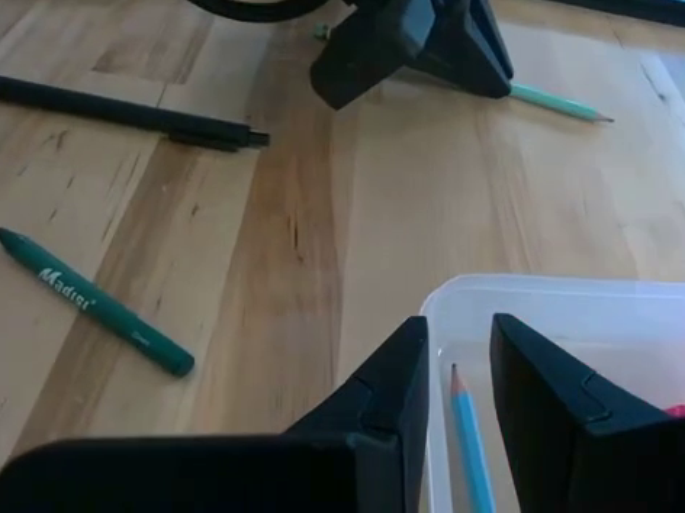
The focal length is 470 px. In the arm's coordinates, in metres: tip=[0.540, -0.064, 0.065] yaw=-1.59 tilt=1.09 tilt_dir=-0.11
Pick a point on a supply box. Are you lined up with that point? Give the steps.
Supply box: pixel (623, 352)
Going straight down, the gripper lands at: (411, 431)
Gap right in the image ≈ 0.079 m
Gap up in the image ≈ 0.032 m
Image right, in the arm's axes = (cos(yaw), sin(yaw)) = (cos(-1.59), sin(-1.59)) = (-0.019, -1.000)
Image up, in the arm's axes = (-sin(yaw), cos(yaw)) = (1.000, -0.019)
Move = gap right · image right + gap up · image up = 0.079 · (-0.019, -1.000) + 0.032 · (1.000, -0.019) = (0.030, -0.080) m
Goal = tip + move = (0.540, -0.064) + (0.030, -0.080) = (0.570, -0.144) m
Length of the move = √(0.030² + (-0.080)²) = 0.085 m
Lined up (within 0.02 m)? 0.085 ≥ 0.02, so no
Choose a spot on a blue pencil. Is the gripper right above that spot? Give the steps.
Blue pencil: pixel (468, 435)
Going straight down, the gripper lands at: (411, 431)
Gap right in the image ≈ 0.017 m
Gap up in the image ≈ -0.002 m
Image right, in the arm's axes = (cos(yaw), sin(yaw)) = (cos(-1.59), sin(-1.59)) = (-0.019, -1.000)
Image up, in the arm's axes = (-sin(yaw), cos(yaw)) = (1.000, -0.019)
Move = gap right · image right + gap up · image up = 0.017 · (-0.019, -1.000) + (-0.002) · (1.000, -0.019) = (-0.002, -0.017) m
Goal = tip + move = (0.540, -0.064) + (-0.002, -0.017) = (0.538, -0.081) m
Length of the move = √((-0.002)² + (-0.017)²) = 0.017 m
Lined up (within 0.02 m)? 0.017 < 0.02, so yes
